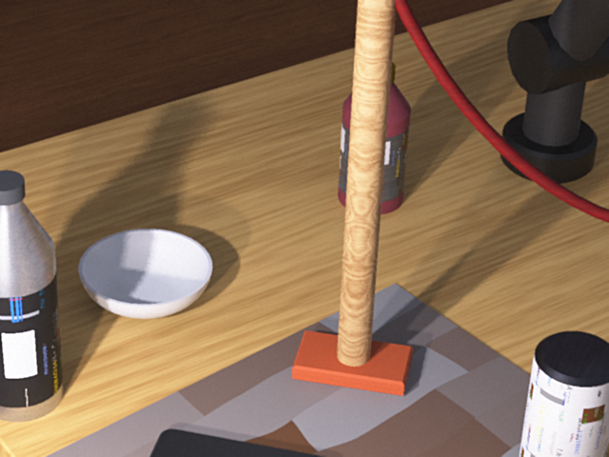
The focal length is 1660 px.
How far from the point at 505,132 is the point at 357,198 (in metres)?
0.43

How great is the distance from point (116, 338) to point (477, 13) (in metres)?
0.75

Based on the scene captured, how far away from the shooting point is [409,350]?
1.42 meters

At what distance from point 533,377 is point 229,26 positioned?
2.11m

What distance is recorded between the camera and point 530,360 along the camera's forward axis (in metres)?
1.44

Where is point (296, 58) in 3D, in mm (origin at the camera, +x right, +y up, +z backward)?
(-15, 325, -3178)

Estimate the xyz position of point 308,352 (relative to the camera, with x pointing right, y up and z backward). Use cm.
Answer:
(0.4, -10.6, -140.9)

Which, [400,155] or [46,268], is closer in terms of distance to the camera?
[46,268]

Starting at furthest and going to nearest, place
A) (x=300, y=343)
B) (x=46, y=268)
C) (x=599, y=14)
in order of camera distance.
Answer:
(x=599, y=14) → (x=300, y=343) → (x=46, y=268)

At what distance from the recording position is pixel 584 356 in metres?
1.25

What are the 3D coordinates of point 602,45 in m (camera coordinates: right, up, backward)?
(0.291, 0.179, -1.618)

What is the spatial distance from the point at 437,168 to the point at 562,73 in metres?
0.17

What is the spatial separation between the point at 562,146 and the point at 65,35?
5.695ft

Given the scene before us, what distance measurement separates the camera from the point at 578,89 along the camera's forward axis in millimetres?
1641

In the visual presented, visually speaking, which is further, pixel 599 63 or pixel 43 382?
pixel 599 63

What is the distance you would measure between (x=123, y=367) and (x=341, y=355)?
0.19 meters

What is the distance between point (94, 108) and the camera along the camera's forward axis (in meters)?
3.00

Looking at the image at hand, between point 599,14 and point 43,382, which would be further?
point 599,14

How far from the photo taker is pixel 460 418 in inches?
53.88

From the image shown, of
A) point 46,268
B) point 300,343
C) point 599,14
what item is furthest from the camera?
point 599,14

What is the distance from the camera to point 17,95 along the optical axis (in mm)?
3022

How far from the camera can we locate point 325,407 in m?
1.37

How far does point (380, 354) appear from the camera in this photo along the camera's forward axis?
55.54 inches
